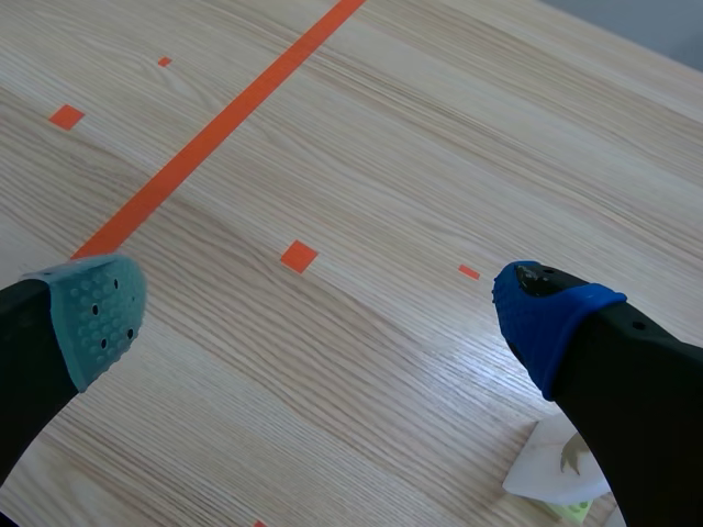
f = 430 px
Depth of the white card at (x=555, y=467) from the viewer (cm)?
~21.8 cm
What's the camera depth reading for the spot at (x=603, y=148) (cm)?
~37.3 cm
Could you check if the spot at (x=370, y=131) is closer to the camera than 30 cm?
no
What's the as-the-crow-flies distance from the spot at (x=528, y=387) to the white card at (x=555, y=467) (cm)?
~6.7 cm
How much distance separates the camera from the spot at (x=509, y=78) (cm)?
~39.7 cm
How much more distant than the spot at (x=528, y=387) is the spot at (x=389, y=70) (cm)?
~10.5 cm
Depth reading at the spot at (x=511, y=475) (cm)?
~25.2 cm
